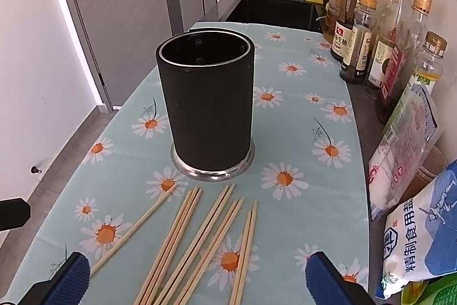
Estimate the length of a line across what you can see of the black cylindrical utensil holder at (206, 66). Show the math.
Actual size ≈ 9.7 cm
Opposite edges: (166, 104), (252, 104)
Apparent size = 252 − 166 = 86 px
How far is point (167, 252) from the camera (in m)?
0.295
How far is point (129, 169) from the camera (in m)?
0.381
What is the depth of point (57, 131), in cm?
160.5
